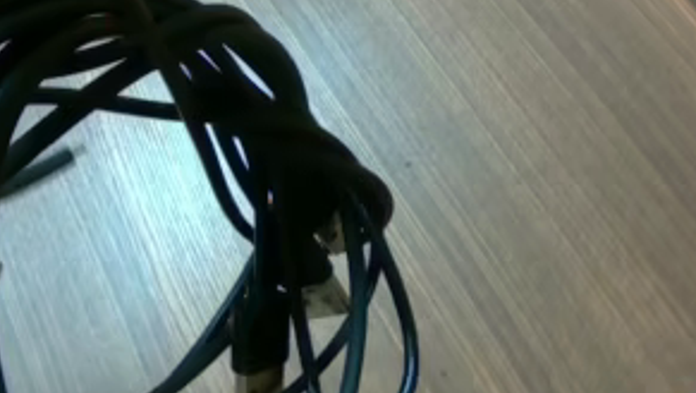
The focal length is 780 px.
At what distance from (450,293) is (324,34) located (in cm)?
17.9

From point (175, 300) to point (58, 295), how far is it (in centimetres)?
6.0

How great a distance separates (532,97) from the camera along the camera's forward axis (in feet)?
1.543

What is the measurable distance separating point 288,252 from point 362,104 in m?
0.290

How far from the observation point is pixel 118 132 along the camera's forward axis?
1.440ft

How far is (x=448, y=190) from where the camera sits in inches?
17.26

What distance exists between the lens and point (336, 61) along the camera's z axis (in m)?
0.472

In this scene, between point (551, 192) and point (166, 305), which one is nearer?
point (166, 305)

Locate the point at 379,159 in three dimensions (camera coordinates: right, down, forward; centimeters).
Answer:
(1.7, -2.2, 44.4)

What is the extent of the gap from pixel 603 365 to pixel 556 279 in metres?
0.049

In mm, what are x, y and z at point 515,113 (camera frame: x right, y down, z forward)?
(99, -50, 464)

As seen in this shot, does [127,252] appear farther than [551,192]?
No

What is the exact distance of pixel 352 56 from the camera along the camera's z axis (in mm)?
474

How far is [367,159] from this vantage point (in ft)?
1.454

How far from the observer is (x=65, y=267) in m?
0.403

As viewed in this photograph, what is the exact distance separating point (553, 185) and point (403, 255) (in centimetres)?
9.8

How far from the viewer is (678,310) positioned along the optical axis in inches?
16.46

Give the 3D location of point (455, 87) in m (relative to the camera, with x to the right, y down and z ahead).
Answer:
(0.064, -0.066, 0.469)

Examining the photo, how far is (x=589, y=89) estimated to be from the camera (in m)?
0.476

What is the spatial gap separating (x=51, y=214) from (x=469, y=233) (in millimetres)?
228
